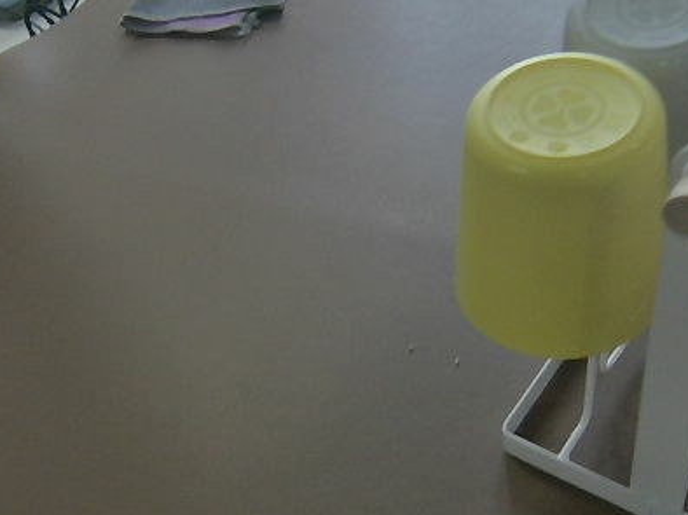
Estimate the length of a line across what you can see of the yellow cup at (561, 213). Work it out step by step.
Physical size ≈ 9.1 cm
Opposite edges: (552, 358), (573, 53)
Size in the image = sqrt((573 - 552)^2 + (358 - 53)^2) = 306 px
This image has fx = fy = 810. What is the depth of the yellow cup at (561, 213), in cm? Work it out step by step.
Distance from the camera = focal length * physical size / size in the image = 810 * 9.1 / 306 = 24.1 cm
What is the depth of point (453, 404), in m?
0.372
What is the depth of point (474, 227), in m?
0.244
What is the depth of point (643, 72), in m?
0.258
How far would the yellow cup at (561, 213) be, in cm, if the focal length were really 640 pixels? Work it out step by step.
Distance from the camera = focal length * physical size / size in the image = 640 * 9.1 / 306 = 19.0 cm
